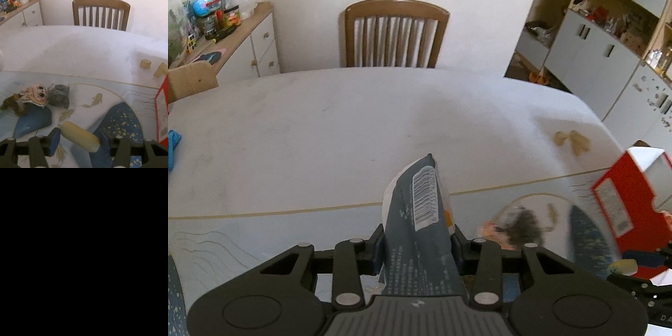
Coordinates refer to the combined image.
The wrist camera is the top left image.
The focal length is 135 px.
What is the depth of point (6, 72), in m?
0.347
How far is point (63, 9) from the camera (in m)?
0.997
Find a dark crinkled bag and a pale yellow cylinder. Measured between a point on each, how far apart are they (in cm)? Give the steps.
Dark crinkled bag: pixel (59, 96), depth ≈ 25.2 cm
Pale yellow cylinder: pixel (79, 136), depth ≈ 13.4 cm
Gap in the image plane ≈ 5.9 cm
Depth gap = 25.2 - 13.4 = 11.8 cm
Straight-line distance = √(gap in the image plane² + depth gap²) = √(5.9² + 11.8²) = 13.2 cm
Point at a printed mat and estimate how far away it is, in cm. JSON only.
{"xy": [121, 119], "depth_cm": 24.9}
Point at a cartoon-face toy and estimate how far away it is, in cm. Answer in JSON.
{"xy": [36, 94], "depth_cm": 25.6}
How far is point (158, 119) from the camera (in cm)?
23.0
